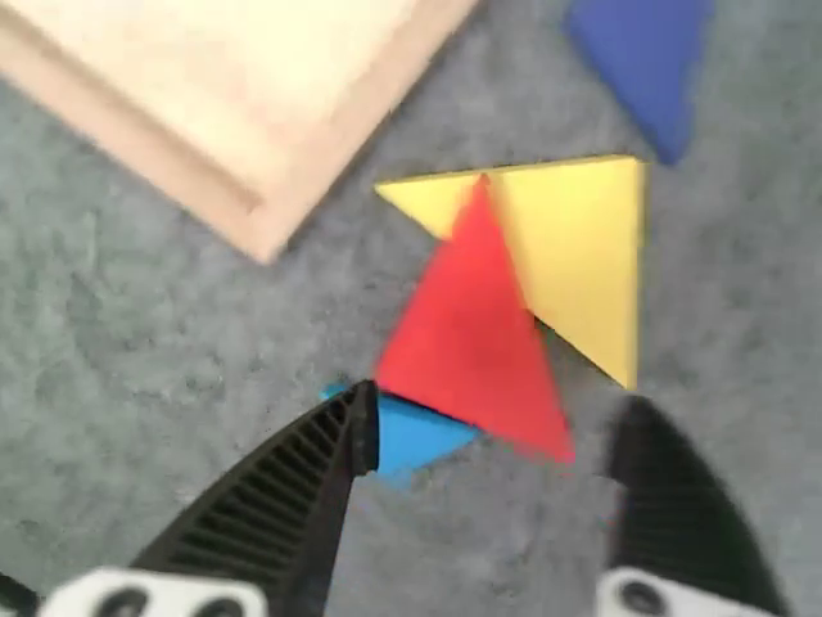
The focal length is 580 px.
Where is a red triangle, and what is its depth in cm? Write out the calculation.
Location: (469, 336)
Opposite edges: (377, 370), (532, 316)
Apparent size = sqrt((532 - 377)^2 + (370 - 316)^2) = 164 px
Real size: about 4.8 cm
Distance from the camera = focal length * real size / apparent size = 580 * 4.8 / 164 = 17.0 cm
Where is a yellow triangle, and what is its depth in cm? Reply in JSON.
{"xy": [578, 243], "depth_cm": 16.4}
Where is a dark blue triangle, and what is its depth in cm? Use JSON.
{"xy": [642, 45], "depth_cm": 14.8}
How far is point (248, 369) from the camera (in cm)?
17.6
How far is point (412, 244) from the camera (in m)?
0.168
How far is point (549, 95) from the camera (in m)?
0.157
